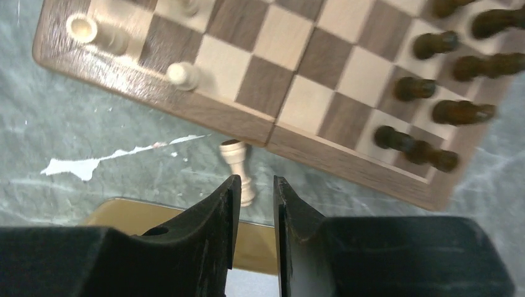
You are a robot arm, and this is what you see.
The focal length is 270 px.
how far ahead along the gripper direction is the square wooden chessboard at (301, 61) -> Around 6.5 centimetres.
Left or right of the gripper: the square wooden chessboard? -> Right.
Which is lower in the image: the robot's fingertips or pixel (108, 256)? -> Pixel (108, 256).
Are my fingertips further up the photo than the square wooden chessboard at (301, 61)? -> No.
